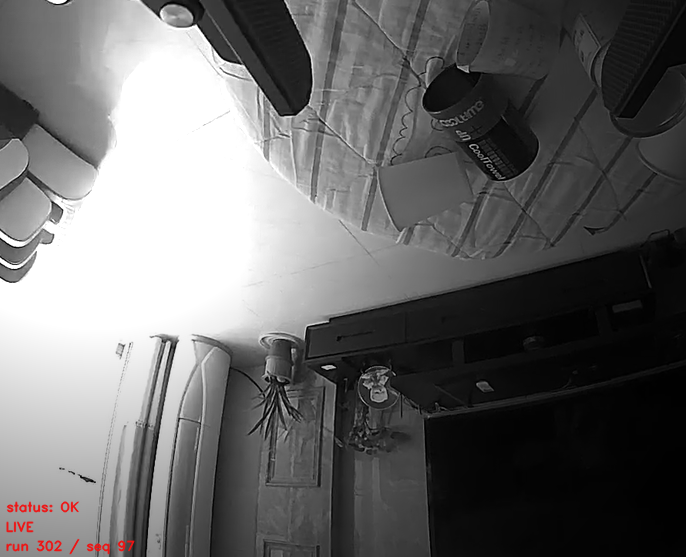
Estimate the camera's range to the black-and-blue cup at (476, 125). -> 15.0 inches
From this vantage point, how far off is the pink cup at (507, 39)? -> 12.3 inches
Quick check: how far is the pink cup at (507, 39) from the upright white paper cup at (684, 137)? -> 8.3 inches
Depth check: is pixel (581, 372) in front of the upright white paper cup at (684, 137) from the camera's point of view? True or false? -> False
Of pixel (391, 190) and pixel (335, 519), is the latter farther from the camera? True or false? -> True
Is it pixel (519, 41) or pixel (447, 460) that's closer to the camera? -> Pixel (519, 41)
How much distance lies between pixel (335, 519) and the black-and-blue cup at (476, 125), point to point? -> 87.7 inches
